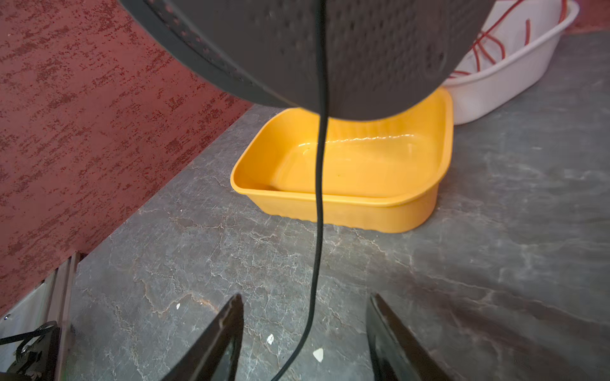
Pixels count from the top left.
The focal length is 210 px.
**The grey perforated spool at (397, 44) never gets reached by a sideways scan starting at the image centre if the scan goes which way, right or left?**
left

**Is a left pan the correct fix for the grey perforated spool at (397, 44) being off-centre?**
no

